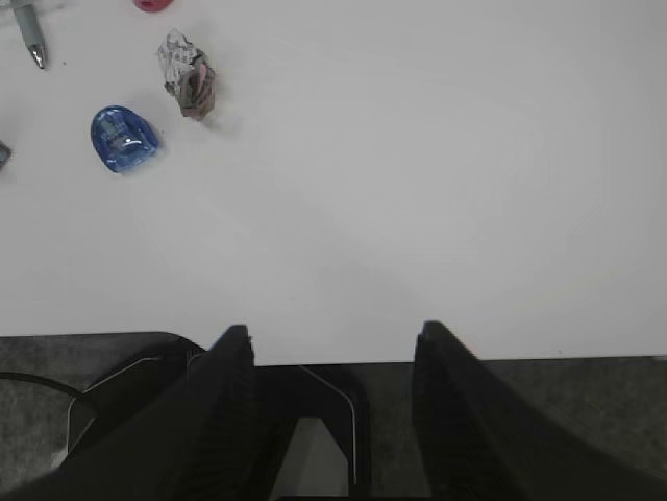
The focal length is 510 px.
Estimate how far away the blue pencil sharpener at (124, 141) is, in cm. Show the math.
Real size ≈ 4.2 cm
Endpoints: (105, 108), (138, 164)
Size in the image = √((138 − 105)² + (164 − 108)²) = 65 px
Depth = focal length × real size ÷ size in the image = 510 × 4.2 ÷ 65 = 33.0 cm
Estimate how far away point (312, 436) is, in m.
0.915
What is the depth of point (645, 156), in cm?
33.1
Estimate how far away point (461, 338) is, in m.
0.328
